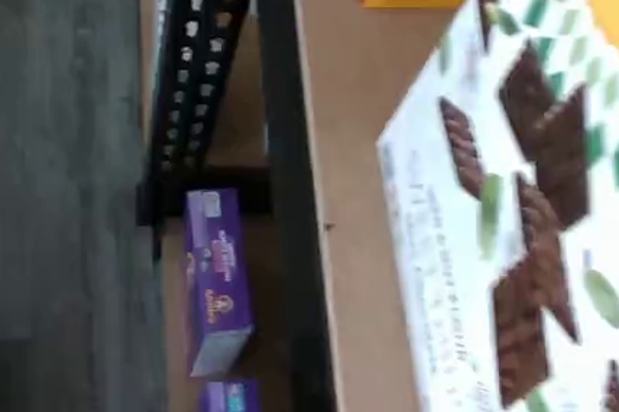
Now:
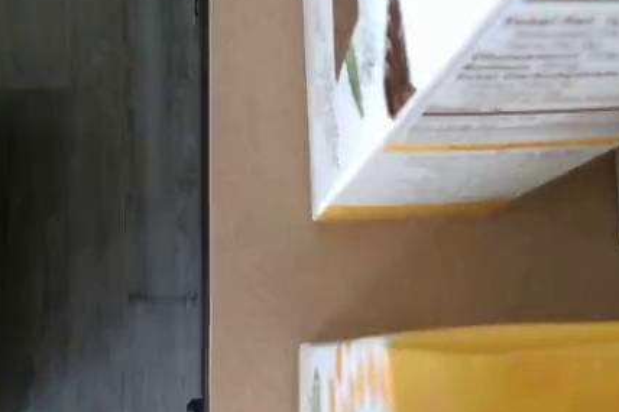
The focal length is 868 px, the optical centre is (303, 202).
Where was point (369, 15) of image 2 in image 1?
[571, 382]
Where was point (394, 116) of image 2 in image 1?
out of view
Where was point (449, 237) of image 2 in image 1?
out of view
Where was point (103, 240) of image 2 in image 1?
out of view
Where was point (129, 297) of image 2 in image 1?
out of view
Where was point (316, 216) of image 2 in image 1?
out of view
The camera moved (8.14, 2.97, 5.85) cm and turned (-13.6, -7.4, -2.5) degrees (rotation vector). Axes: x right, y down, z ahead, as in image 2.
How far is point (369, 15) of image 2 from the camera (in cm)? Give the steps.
Match in image 1: (571, 382)
Lens distortion: small
With the camera's turn undone = (571, 382) rotated by (13.6, 7.4, 2.5) degrees = (688, 191)
Disparity in x = 688 − 369 = 319 px
Pixels from centre = 688 − 303 = 385 px
Depth = (focal length × move right − pixels from centre × move ahead) ÷ disparity = (868 × 8.14 − 385 × 5.85) ÷ 319 = (7065.52 − 2252.25) ÷ 319 = 4813.27 ÷ 319 = 15.1 cm
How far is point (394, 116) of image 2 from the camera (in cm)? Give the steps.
Match in image 1: out of view, so can't triangulate
Depth by eye ≈ 14.3 cm
